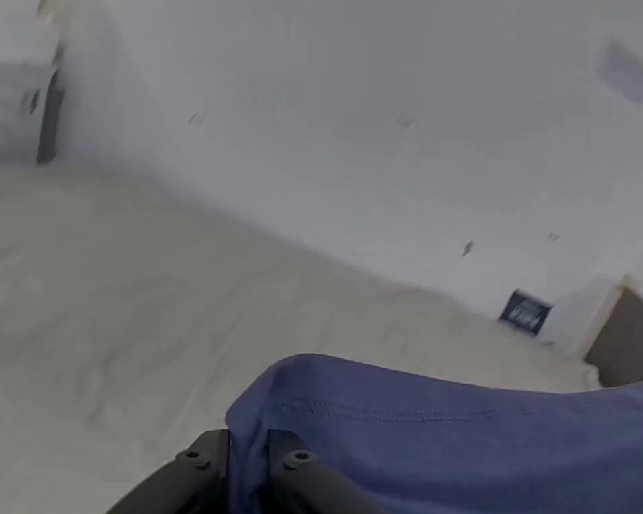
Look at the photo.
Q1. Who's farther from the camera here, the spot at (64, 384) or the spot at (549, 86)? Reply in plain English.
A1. My answer is the spot at (549, 86).

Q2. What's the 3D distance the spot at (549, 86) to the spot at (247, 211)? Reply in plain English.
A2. About 42 inches.

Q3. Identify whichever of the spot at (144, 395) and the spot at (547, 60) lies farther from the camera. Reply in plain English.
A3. The spot at (547, 60) sits farther back.

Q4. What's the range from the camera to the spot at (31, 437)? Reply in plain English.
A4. That's 11 inches.

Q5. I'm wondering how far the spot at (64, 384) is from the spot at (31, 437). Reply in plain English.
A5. Just about 4 inches.

